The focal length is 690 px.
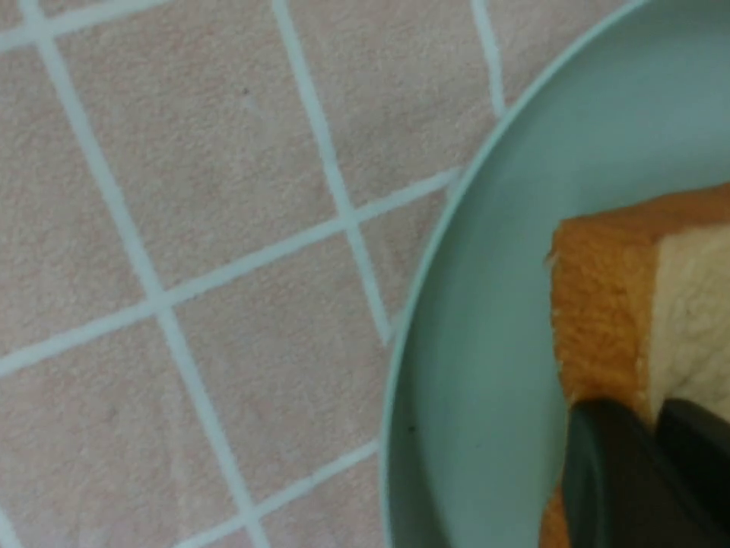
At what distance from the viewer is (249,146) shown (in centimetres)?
13.0

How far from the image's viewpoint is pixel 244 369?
13.6 centimetres

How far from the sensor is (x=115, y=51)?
11.8 cm

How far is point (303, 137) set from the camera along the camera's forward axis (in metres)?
0.134

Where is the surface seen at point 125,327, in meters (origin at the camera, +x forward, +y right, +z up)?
(0.126, -0.044, -0.010)

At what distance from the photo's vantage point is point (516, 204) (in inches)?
5.57

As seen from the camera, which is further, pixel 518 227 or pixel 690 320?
pixel 518 227

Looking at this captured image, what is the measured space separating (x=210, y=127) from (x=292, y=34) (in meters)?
0.024

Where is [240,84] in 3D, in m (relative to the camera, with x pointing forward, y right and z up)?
(0.128, -0.023, 0.035)

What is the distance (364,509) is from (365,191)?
7.0cm

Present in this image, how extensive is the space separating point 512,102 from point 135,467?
0.108m

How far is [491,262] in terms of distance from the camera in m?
0.142

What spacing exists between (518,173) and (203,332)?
0.230 ft

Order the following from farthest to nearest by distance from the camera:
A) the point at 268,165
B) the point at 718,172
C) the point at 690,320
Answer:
the point at 718,172 → the point at 268,165 → the point at 690,320

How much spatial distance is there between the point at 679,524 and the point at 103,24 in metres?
0.112

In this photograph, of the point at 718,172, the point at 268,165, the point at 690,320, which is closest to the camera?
the point at 690,320

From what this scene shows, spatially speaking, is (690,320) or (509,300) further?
(509,300)

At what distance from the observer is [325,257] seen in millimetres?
140

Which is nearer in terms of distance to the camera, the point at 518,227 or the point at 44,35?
the point at 44,35

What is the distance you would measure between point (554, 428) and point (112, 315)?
9.7 cm

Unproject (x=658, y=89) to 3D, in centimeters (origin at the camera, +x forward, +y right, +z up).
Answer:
(14.7, 6.2, 3.9)

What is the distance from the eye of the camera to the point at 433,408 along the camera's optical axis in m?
0.144

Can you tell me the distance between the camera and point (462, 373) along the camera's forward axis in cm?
14.5
